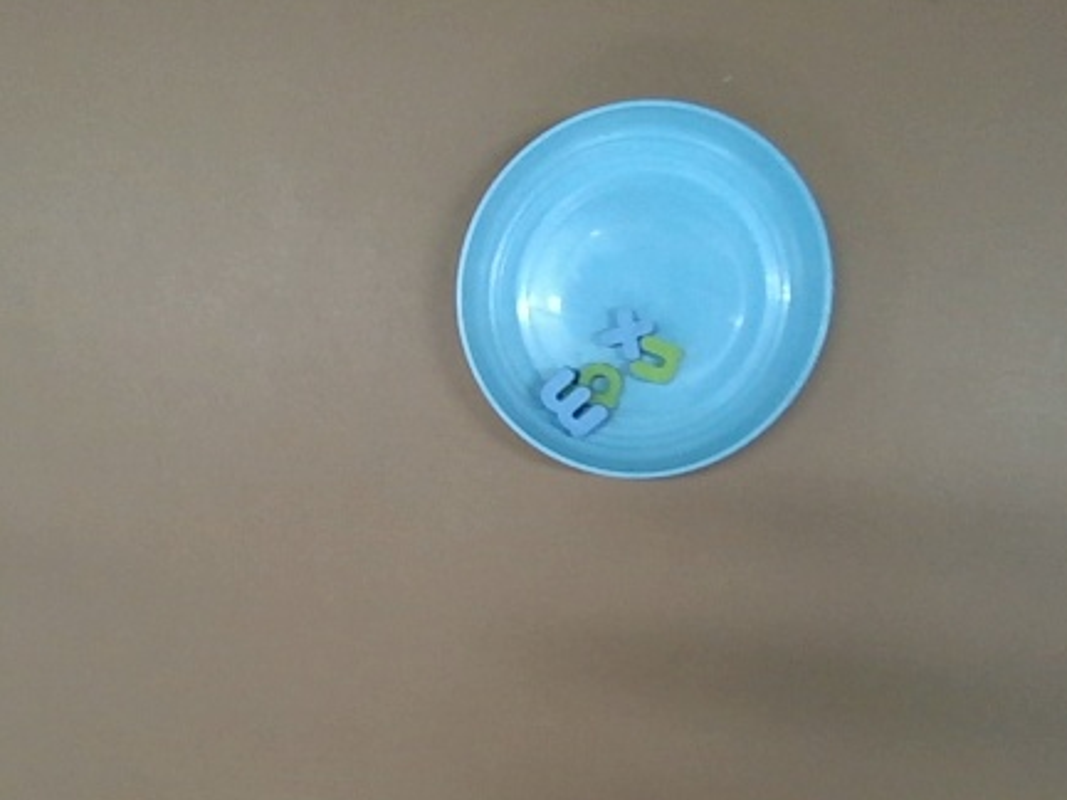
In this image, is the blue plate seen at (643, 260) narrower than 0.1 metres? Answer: no
